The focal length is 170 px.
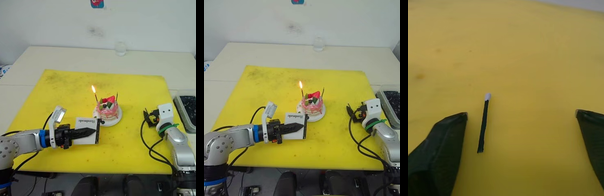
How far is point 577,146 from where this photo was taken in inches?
3.90

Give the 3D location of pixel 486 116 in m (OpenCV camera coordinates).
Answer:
(-0.012, 0.011, 0.108)

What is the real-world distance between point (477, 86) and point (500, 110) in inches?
1.16

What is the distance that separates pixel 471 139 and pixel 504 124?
0.077 feet

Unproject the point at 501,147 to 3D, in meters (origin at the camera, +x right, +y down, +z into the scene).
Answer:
(-0.003, 0.029, 0.098)

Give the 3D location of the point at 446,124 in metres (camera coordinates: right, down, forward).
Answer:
(-0.028, 0.013, 0.078)

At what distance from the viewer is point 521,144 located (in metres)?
0.101

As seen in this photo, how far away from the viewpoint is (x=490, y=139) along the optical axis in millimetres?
102

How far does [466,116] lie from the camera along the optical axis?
10.6 centimetres

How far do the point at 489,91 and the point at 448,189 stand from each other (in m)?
0.075

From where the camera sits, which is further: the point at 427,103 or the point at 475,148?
the point at 427,103

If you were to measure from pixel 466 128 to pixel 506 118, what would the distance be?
0.027 metres

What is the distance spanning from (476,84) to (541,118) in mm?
57

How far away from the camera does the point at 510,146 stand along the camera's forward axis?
0.099 meters

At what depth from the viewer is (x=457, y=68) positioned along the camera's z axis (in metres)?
0.147

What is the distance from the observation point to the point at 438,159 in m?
0.063

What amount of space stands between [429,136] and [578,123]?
0.282ft

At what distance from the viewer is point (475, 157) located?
0.303 feet
